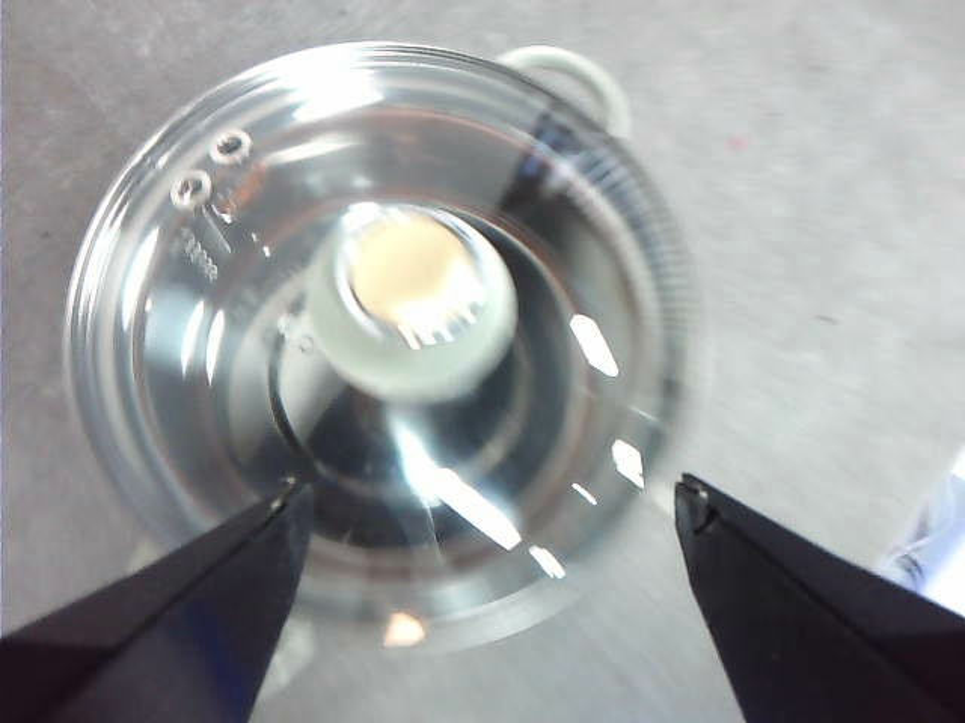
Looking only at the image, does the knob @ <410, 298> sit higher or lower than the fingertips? higher
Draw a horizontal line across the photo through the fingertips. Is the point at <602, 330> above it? yes
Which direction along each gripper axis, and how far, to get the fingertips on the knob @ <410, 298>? left: 0.026 metres / up: 0.015 metres / forward: 0.096 metres
